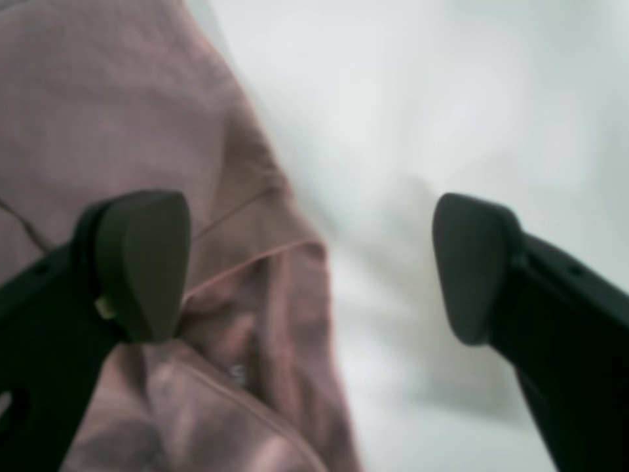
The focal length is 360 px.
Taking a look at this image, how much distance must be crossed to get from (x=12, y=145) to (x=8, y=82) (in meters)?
0.023

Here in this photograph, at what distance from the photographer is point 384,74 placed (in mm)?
133

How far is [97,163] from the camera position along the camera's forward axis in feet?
0.413

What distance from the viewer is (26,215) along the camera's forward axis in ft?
0.428

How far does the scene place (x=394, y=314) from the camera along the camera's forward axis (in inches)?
5.00

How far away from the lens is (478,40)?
4.88 inches

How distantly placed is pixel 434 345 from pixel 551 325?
6.5 cm

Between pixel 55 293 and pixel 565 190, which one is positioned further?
pixel 565 190

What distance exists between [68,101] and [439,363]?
160mm

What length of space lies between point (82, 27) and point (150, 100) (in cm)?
3.8

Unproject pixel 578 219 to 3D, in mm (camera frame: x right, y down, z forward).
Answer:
(83, -5, 114)

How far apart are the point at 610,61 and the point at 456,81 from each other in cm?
4.5

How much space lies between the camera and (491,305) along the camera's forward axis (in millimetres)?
73

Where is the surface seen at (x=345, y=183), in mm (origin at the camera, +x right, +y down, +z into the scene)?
(11, -19, 133)

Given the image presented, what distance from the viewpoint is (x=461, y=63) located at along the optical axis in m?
0.126

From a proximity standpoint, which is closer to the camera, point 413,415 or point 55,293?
point 55,293

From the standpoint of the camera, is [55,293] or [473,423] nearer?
[55,293]

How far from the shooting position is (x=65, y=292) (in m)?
0.063

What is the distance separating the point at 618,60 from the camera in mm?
112

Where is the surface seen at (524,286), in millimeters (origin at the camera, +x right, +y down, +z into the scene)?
(39, 9, 67)

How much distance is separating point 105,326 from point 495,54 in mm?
140
